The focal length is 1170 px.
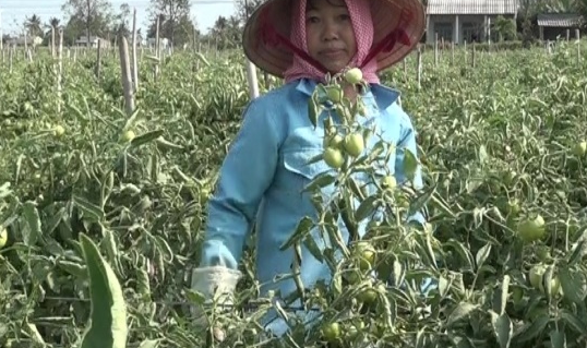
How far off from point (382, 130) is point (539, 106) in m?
1.67

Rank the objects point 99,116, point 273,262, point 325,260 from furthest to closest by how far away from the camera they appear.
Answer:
point 99,116, point 273,262, point 325,260

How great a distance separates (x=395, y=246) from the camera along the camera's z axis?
175 cm

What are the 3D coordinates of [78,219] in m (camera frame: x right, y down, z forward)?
(-0.51, 0.11, 2.73)

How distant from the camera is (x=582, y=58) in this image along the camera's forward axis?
374 inches

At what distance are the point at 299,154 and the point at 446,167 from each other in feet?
2.74

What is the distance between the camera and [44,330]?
80.6 inches

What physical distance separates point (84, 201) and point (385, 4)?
0.87 m

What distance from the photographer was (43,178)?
2838 mm

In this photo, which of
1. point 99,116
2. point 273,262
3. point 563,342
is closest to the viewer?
point 563,342

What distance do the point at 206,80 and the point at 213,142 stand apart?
2443mm

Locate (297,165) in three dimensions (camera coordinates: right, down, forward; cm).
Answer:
(1, -2, 244)

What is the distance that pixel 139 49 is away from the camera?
40.3ft

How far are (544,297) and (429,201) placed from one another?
0.33 metres

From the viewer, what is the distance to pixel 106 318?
66 cm

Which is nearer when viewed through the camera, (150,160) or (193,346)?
(193,346)

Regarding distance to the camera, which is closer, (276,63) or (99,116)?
(276,63)

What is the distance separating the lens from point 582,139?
245cm

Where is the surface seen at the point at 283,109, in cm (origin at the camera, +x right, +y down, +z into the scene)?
(-2, -13, 245)

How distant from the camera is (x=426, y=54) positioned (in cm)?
1965

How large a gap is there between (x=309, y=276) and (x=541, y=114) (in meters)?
1.61

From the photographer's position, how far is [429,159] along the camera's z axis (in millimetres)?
2932

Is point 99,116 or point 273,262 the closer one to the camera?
point 273,262
